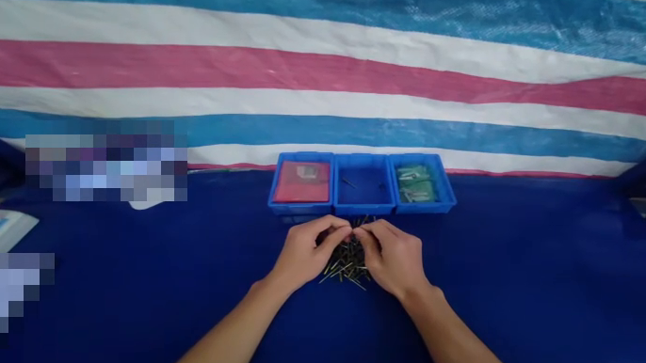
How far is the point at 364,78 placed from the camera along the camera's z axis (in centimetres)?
42.2

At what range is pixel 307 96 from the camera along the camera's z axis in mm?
466

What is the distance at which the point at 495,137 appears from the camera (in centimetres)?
47.9

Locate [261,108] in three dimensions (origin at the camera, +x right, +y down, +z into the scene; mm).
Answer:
(-92, -151, 481)

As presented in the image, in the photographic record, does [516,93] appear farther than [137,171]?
No

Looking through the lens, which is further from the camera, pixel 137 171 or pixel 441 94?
pixel 137 171

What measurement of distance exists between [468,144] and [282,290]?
16.93 inches

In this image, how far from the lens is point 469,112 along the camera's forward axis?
0.444 metres

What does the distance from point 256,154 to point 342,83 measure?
233mm

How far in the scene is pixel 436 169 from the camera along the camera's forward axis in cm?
51.2

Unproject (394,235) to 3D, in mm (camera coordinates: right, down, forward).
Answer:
(91, 90, 364)

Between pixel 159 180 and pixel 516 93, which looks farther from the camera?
pixel 159 180

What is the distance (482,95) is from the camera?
401mm

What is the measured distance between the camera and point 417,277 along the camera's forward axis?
359mm

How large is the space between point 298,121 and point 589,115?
484 millimetres

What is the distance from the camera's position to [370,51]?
0.368 metres

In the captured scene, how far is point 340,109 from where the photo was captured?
474mm

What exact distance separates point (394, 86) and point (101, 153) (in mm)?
441

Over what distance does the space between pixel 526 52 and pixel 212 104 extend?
0.449 m

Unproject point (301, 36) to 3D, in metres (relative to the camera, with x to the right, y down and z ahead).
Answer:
(-0.024, -0.243, 0.373)

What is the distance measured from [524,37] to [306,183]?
398 mm
